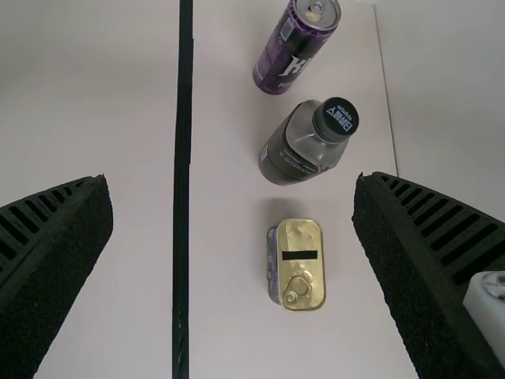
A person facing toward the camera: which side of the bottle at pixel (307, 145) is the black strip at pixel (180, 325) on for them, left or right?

right

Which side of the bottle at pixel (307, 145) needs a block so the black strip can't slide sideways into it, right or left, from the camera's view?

left

